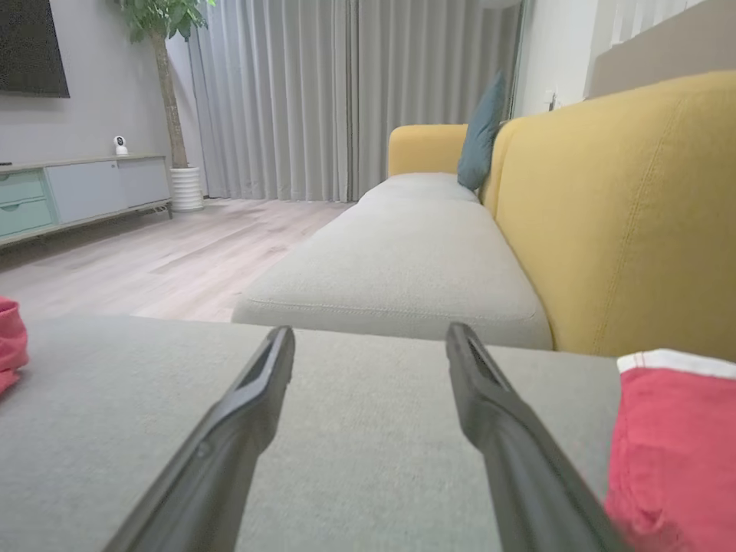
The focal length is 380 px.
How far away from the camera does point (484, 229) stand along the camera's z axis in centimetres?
107.6

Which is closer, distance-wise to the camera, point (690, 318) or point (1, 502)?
point (1, 502)

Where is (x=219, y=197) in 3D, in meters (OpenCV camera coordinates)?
(-1.588, -0.835, 4.104)

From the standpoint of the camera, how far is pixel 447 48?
130.80 inches

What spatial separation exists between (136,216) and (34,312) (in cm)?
198.6

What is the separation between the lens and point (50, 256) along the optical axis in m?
2.12

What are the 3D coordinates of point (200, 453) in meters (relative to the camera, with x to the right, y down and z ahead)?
(-0.031, 0.033, 0.066)

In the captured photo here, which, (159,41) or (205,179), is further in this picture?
(205,179)

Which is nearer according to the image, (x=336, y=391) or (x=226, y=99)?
(x=336, y=391)

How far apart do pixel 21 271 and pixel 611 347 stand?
97.99 inches

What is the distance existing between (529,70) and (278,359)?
323.4cm

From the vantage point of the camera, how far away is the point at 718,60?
0.77 meters

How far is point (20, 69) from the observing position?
2.14m

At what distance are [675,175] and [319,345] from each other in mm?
453

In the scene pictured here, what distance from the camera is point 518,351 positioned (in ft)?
1.39

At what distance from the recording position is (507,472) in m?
0.07

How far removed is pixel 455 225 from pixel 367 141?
9.239 feet

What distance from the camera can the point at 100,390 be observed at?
339 mm

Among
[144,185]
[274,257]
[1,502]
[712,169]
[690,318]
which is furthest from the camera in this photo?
[144,185]

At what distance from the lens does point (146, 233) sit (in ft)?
8.62

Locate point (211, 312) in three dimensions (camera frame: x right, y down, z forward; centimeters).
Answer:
(-58.3, 13.7, 139.3)

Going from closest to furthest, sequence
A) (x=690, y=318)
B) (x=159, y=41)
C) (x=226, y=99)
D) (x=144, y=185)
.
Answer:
1. (x=690, y=318)
2. (x=144, y=185)
3. (x=159, y=41)
4. (x=226, y=99)

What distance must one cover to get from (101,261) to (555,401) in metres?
2.35
